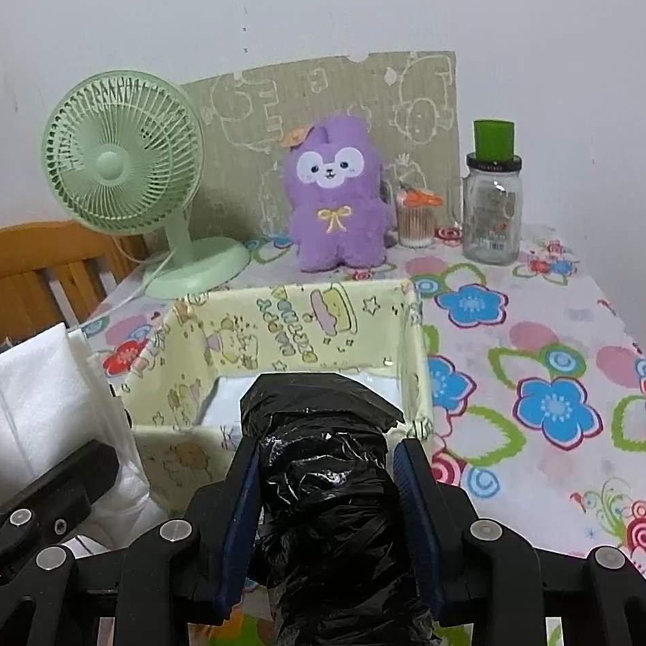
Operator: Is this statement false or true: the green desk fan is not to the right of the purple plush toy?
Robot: true
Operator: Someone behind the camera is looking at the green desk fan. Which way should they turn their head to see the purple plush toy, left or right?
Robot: right
